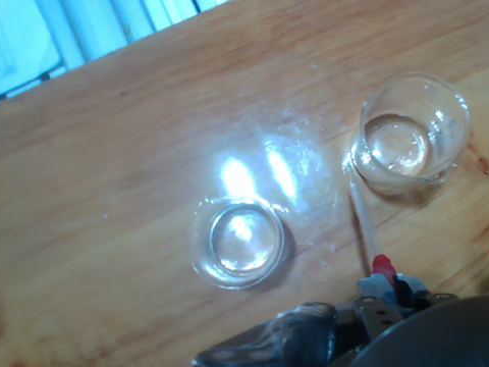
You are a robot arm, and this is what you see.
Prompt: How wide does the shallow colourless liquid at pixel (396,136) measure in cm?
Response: 5.7

